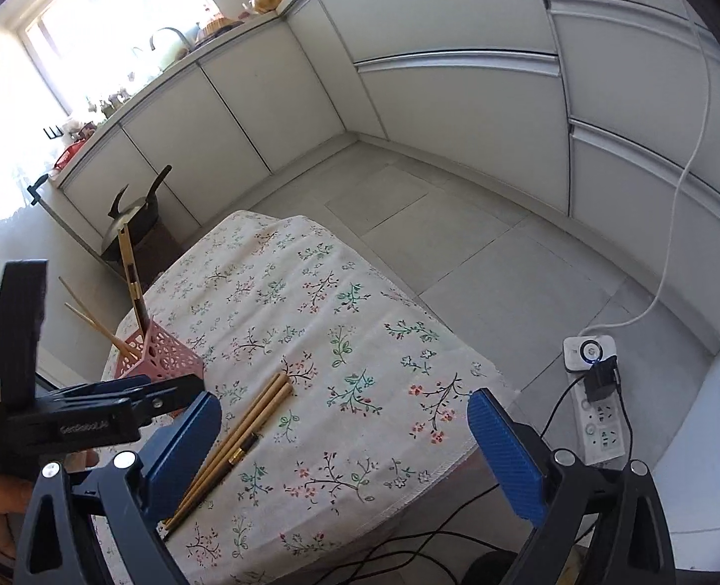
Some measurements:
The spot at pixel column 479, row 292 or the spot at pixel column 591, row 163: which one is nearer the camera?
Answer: spot at pixel column 591, row 163
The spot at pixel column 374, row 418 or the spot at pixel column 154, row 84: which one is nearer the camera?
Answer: spot at pixel column 374, row 418
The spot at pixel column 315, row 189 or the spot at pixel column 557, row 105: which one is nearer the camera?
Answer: spot at pixel column 557, row 105
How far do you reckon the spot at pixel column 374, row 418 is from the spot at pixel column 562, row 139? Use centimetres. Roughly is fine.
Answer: 53
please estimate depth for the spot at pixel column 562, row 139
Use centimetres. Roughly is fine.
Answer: 40
